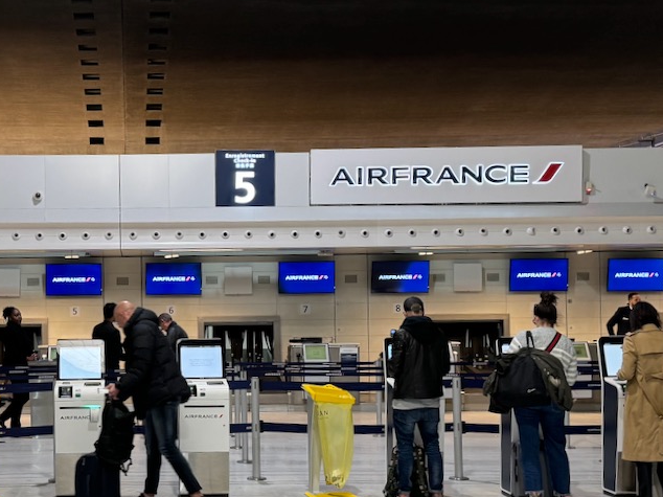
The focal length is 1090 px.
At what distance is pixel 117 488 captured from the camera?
8008mm

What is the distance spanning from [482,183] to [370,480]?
503 centimetres

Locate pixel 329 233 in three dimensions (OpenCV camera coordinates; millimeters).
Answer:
(-42, -185, 14325)

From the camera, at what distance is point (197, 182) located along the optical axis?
46.1 feet

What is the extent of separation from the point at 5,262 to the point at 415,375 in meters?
9.39

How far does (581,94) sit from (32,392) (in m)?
12.5

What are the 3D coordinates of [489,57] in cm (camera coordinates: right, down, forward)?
(251, -311, 1857)

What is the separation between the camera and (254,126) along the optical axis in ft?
73.8

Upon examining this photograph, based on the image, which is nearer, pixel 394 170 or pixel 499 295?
pixel 394 170

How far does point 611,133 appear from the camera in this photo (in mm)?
26501

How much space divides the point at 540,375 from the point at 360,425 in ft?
20.9

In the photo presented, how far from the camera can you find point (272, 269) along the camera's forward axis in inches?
682

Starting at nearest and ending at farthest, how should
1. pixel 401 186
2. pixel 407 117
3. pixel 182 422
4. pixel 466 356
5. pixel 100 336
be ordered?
pixel 182 422
pixel 100 336
pixel 401 186
pixel 466 356
pixel 407 117

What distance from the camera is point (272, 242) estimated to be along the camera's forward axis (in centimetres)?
1436

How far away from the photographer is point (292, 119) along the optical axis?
2227 centimetres

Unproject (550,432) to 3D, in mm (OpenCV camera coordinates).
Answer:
(1686, 1450, 8905)

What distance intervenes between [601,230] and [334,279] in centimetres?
419

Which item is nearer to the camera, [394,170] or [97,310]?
[394,170]

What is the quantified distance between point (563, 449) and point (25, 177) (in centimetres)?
792

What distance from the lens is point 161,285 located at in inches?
659

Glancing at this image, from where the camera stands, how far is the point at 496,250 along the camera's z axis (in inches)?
662

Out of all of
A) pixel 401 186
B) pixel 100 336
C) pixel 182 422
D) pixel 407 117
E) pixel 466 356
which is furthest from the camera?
pixel 407 117

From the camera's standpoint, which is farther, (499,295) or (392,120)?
(392,120)
